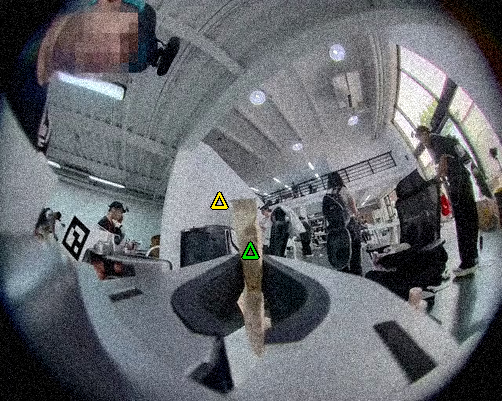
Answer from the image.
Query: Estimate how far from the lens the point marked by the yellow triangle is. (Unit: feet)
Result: Approximately 9.6 feet.
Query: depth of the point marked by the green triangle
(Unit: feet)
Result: Approximately 0.3 feet.
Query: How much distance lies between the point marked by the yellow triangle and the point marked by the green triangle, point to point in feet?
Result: Approximately 9.6 feet.
